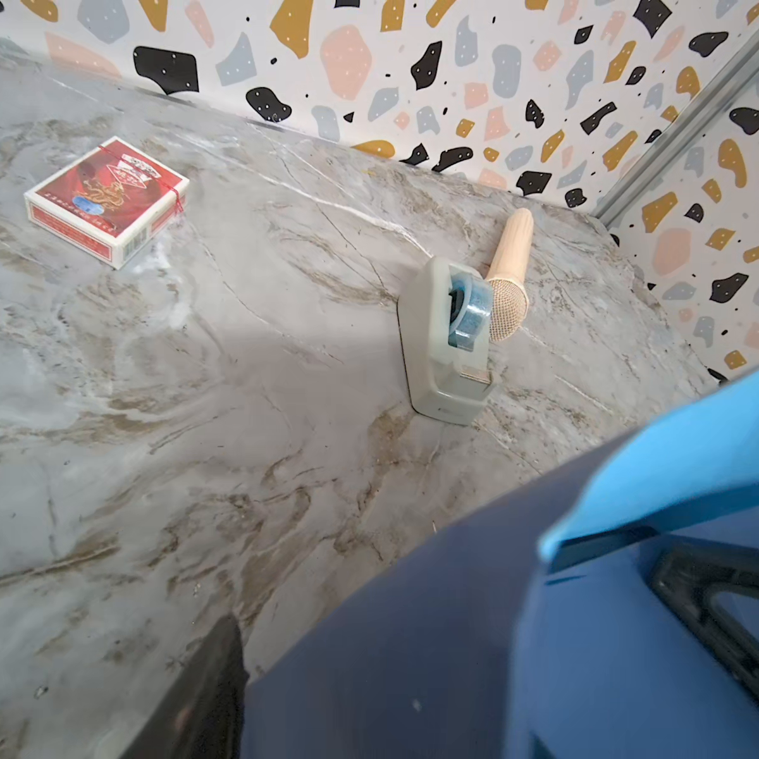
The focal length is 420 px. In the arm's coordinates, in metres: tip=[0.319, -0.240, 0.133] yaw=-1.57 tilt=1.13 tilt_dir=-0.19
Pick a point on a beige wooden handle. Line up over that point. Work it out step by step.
Beige wooden handle: at (508, 267)
Going straight down, the gripper lands at: (230, 690)
Gap right in the picture ≈ 0.207 m
Gap up in the picture ≈ 0.311 m
Picture right, in the arm's axes = (cos(yaw), sin(yaw)) = (cos(-1.57), sin(-1.57)) = (0.001, -1.000)
Picture up, in the arm's axes = (-sin(yaw), cos(yaw)) = (1.000, 0.001)
Move = gap right * picture right + gap up * picture up = 0.207 * (0.001, -1.000) + 0.311 * (1.000, 0.001) = (0.311, -0.207) m
Target = tip + move = (0.319, -0.240) + (0.311, -0.207) = (0.630, -0.447) m
Distance to move = sqrt(0.311^2 + (-0.207)^2) = 0.374 m
Lined up already (within 0.02 m)? 0.374 >= 0.02, so no
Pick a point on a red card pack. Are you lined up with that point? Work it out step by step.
Red card pack: at (108, 201)
Going straight down, the gripper lands at: (230, 690)
Gap right in the picture ≈ -0.116 m
Gap up in the picture ≈ 0.243 m
Picture right, in the arm's axes = (cos(yaw), sin(yaw)) = (cos(-1.57), sin(-1.57)) = (0.001, -1.000)
Picture up, in the arm's axes = (-sin(yaw), cos(yaw)) = (1.000, 0.001)
Move = gap right * picture right + gap up * picture up = -0.116 * (0.001, -1.000) + 0.243 * (1.000, 0.001) = (0.243, 0.116) m
Target = tip + move = (0.319, -0.240) + (0.243, 0.116) = (0.562, -0.124) m
Distance to move = sqrt(0.243^2 + 0.116^2) = 0.269 m
Lined up (within 0.02 m)? 0.269 >= 0.02, so no
